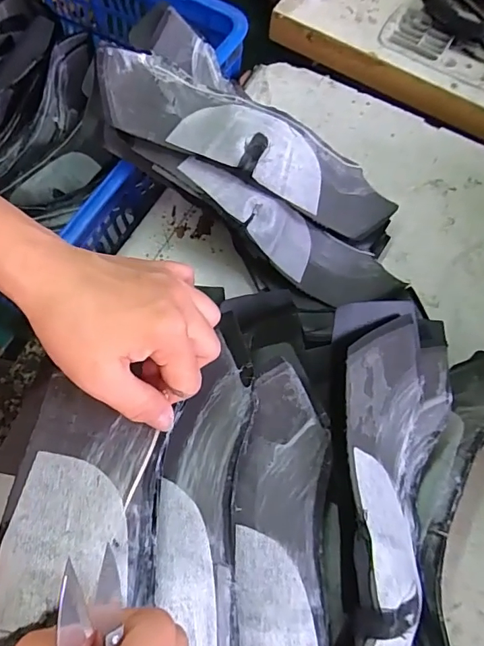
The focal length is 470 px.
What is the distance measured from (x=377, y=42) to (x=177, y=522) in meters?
0.567

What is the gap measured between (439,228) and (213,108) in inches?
10.68

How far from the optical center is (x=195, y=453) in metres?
0.271

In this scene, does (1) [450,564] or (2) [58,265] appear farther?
(1) [450,564]

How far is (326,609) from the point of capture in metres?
0.258

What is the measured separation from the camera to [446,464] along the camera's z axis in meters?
0.353

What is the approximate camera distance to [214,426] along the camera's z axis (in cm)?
27.7

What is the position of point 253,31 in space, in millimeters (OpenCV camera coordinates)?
(27, -721, 1110)

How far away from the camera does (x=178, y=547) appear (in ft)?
0.794

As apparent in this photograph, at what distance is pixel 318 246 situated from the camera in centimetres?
45.6

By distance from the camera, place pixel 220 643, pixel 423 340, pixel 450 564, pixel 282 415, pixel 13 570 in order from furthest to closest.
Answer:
pixel 450 564 > pixel 423 340 > pixel 282 415 > pixel 220 643 > pixel 13 570

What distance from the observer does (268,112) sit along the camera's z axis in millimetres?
404

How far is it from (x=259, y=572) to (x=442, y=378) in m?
0.181

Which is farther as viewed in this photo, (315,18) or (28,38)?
(28,38)

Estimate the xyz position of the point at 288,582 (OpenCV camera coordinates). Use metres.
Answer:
(0.024, 0.136, 0.254)

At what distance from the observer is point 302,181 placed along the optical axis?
412 millimetres

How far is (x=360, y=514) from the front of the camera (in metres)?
0.252

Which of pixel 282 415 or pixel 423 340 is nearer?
pixel 282 415

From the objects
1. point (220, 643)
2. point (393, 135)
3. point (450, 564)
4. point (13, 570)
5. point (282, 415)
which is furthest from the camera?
point (393, 135)

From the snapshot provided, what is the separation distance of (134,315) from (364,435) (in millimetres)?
153

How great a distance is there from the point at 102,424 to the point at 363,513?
0.147m

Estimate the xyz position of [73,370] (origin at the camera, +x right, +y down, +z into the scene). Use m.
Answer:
(-0.079, 0.022, 0.218)

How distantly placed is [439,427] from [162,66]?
0.384 metres
